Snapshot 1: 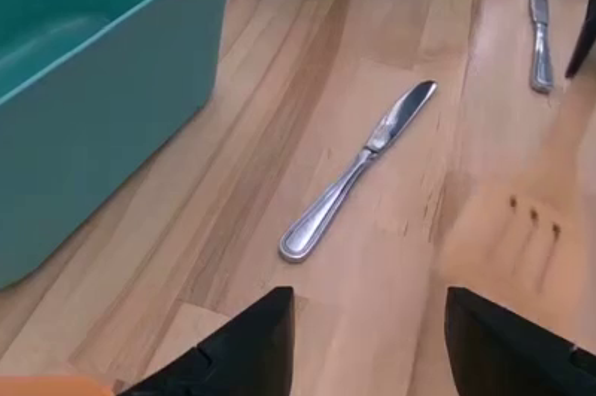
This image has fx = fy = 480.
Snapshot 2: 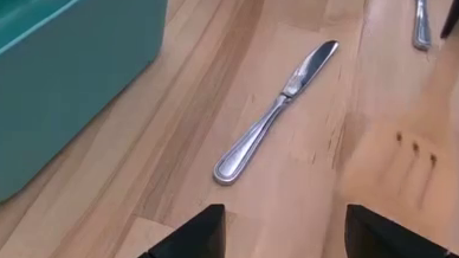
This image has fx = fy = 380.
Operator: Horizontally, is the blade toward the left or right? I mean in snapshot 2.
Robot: right
